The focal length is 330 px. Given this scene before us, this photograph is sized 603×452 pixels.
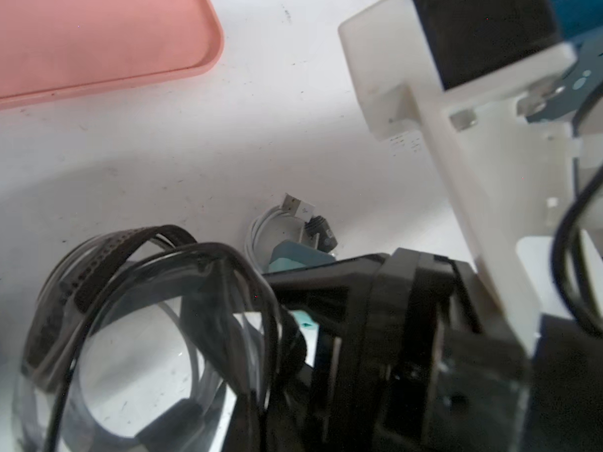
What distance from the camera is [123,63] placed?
0.723ft

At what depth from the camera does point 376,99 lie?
9.4cm

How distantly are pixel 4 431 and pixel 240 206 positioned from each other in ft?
0.58

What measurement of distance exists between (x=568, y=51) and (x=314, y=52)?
272 millimetres

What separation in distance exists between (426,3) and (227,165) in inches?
7.15

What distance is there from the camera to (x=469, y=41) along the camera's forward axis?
86mm

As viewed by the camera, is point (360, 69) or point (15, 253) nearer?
point (360, 69)

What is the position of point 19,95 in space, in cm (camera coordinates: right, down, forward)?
(-17.2, -7.4, 18.2)

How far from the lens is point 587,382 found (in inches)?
3.27

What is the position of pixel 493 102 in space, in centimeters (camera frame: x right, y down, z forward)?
(4.7, -2.9, 8.9)

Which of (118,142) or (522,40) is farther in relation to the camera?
(118,142)

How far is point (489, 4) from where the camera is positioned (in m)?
0.08

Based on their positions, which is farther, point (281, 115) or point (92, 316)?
point (281, 115)

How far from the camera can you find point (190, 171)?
0.23 metres

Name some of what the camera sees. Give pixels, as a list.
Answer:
- coiled white cable (279, 231)

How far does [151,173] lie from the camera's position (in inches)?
8.49

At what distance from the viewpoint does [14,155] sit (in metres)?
0.18

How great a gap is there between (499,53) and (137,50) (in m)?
0.23
